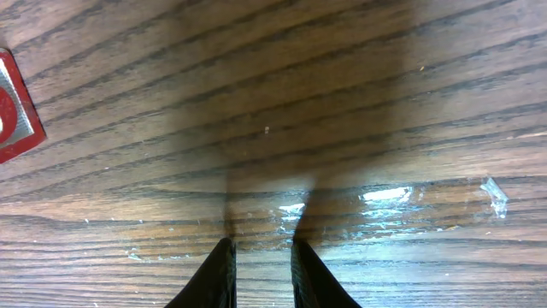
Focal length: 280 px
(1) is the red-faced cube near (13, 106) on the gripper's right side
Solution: No.
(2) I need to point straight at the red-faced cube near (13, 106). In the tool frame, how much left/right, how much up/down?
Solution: 7.7 cm to the left; 5.0 cm up.
